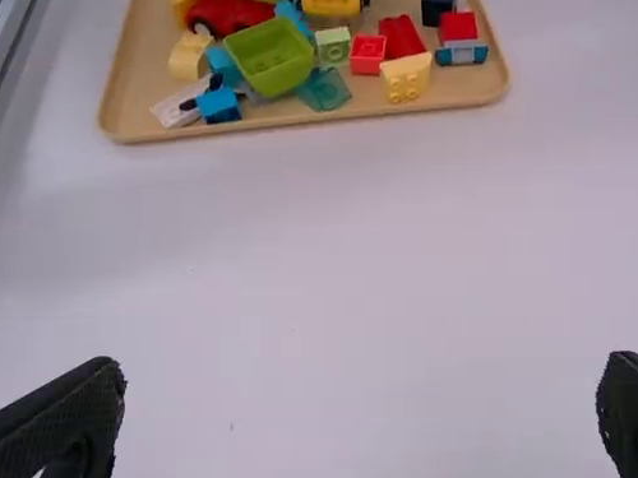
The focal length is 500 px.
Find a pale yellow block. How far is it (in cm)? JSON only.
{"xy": [406, 75], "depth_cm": 43.5}
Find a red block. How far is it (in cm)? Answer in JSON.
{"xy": [403, 41], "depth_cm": 47.0}
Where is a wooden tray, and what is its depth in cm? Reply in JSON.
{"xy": [139, 79], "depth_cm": 49.4}
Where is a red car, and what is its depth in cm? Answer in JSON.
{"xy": [220, 14], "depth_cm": 50.2}
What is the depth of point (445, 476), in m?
0.286
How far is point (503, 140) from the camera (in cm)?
42.6
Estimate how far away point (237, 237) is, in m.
0.385
